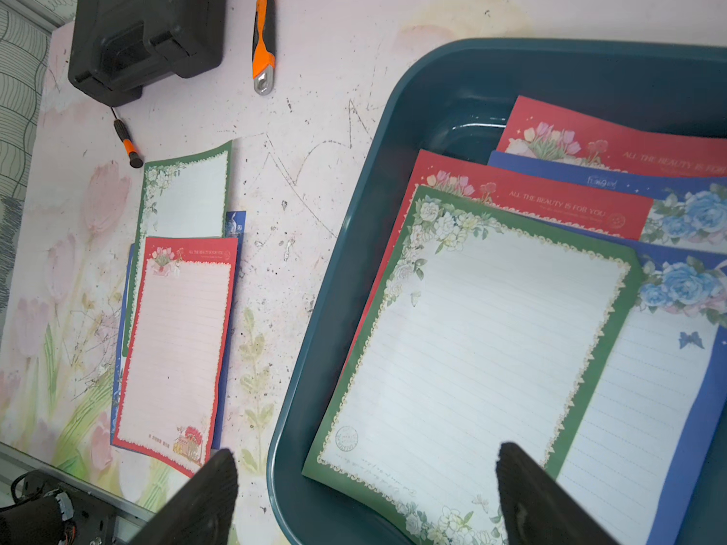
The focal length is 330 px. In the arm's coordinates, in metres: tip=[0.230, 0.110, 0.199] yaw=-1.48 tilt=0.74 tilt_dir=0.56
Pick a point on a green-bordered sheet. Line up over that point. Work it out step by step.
Green-bordered sheet: at (184, 186)
Spot straight below the gripper: (449, 391)
Offset right in the image ≈ -0.324 m
Offset up in the image ≈ 0.217 m
Image right, in the arm's axes = (cos(yaw), sin(yaw)) = (cos(-1.48), sin(-1.48)) = (0.091, -0.996)
Image up, in the arm's axes = (-sin(yaw), cos(yaw)) = (0.996, 0.091)
Move = offset right × image right + offset up × image up = -0.324 × (0.091, -0.996) + 0.217 × (0.996, 0.091) = (0.187, 0.342) m
New position = tip + move = (0.230, 0.110) + (0.187, 0.342) = (0.417, 0.452) m
Length of the move = √(0.187² + 0.342²) = 0.390 m
Lined up already (within 0.02 m)? 0.390 ≥ 0.02, so no
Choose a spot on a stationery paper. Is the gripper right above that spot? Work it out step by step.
Stationery paper: at (168, 401)
Spot straight below the gripper: (449, 391)
Offset right in the image ≈ -0.326 m
Offset up in the image ≈ -0.032 m
Image right, in the arm's axes = (cos(yaw), sin(yaw)) = (cos(-1.48), sin(-1.48)) = (0.091, -0.996)
Image up, in the arm's axes = (-sin(yaw), cos(yaw)) = (0.996, 0.091)
Move = offset right × image right + offset up × image up = -0.326 × (0.091, -0.996) + (-0.032) × (0.996, 0.091) = (-0.062, 0.322) m
New position = tip + move = (0.230, 0.110) + (-0.062, 0.322) = (0.168, 0.432) m
Length of the move = √((-0.062)² + 0.322²) = 0.328 m
Lined up (within 0.02 m)? 0.328 ≥ 0.02, so no
